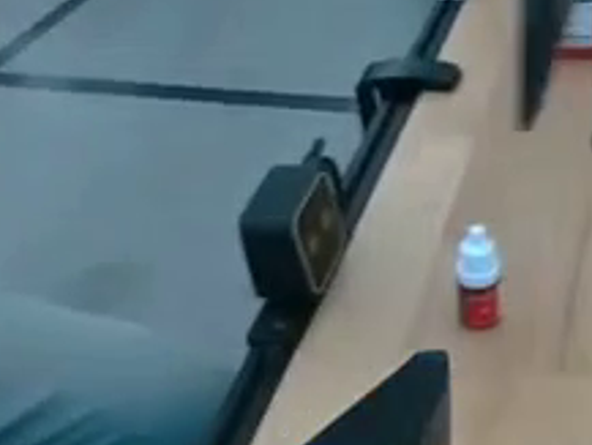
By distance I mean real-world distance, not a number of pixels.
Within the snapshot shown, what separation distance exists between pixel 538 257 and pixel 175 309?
132.4cm

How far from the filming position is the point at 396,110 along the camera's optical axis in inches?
20.86

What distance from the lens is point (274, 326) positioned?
39.5cm

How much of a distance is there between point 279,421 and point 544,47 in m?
0.18

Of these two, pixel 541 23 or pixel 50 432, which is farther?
pixel 50 432

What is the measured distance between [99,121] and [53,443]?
5.264 feet

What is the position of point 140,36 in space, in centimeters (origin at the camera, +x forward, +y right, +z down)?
(268.1, -43.1, -53.5)

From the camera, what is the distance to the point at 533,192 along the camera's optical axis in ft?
1.46

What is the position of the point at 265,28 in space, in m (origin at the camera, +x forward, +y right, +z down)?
(2.615, -0.073, -0.559)

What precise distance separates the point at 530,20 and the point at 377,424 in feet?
0.91

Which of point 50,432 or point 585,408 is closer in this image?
point 585,408

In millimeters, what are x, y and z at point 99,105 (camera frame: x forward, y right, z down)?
(2372, -480, -297)

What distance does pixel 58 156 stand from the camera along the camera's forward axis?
218.7cm

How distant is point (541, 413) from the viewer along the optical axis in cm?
33.2

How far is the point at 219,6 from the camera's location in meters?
2.78

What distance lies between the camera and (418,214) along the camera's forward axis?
1.462ft

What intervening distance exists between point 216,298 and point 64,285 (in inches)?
12.32

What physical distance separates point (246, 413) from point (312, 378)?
0.03 m

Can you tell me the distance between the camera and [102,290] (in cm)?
176.1

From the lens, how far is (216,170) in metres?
2.04
